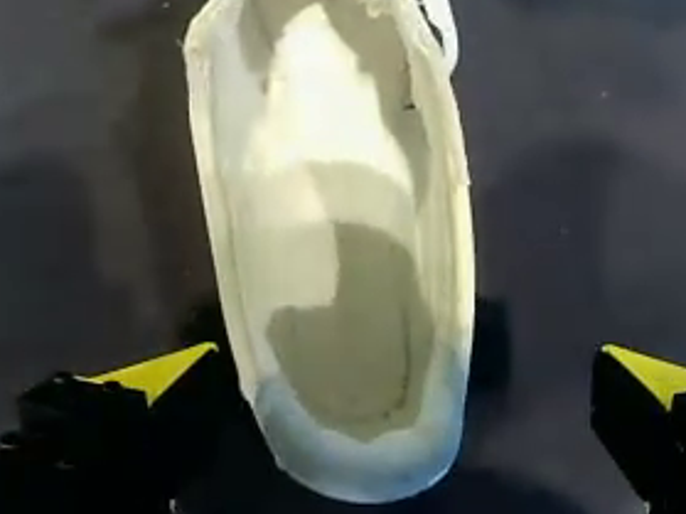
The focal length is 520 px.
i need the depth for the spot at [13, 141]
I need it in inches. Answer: Roughly 8.9 in from the viewpoint.
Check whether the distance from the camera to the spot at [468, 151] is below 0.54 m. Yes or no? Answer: yes
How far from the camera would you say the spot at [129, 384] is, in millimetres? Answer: It's 85 mm away.
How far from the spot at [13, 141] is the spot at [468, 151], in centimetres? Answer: 23.0 cm or so.
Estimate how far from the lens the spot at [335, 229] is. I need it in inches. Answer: 8.8 in.
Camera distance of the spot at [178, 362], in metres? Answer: 0.098 m or so.
